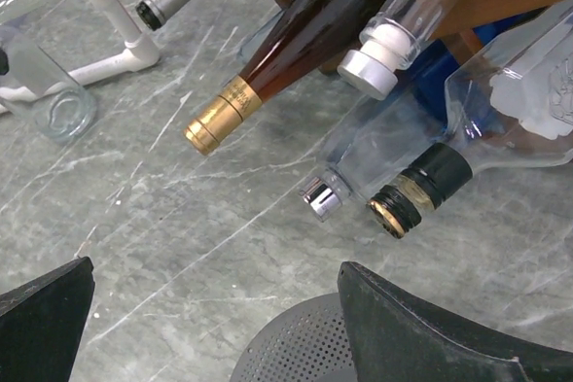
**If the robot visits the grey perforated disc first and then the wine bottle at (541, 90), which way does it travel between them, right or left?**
right

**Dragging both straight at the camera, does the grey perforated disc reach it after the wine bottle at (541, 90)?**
yes

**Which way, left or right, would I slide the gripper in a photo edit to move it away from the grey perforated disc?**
left

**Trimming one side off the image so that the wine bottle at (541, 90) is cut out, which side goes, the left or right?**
right

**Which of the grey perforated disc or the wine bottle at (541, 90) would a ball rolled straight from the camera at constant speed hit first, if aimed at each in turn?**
the wine bottle

